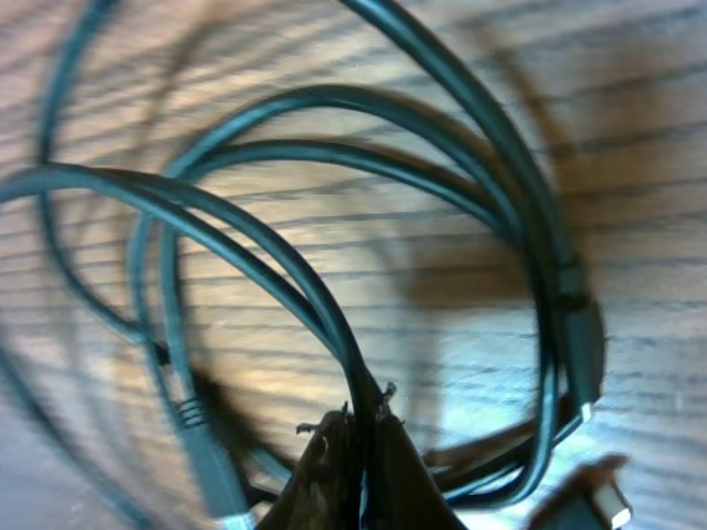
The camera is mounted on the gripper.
Question: Is the distance from the camera to pixel <439, 206> smaller than the distance from the camera to pixel <245, 373>?
Answer: yes

Question: which one is more distant pixel <25, 290> or pixel <631, 380>
Answer: pixel <25, 290>

Question: Checking: how far is pixel <604, 331> from pixel <510, 24>?
Answer: 2.6 inches

Question: What depth would a depth sensor at the camera report for pixel <376, 30>?
Answer: 3.8 inches

